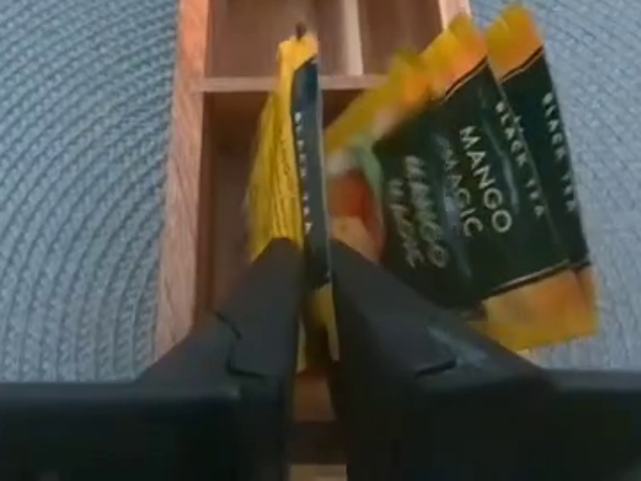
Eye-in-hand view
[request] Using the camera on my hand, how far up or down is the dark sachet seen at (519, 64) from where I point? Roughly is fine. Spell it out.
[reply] up three centimetres
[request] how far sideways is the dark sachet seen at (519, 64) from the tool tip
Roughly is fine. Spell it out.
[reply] right four centimetres
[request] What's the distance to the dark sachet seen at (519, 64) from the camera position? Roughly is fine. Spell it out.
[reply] eleven centimetres
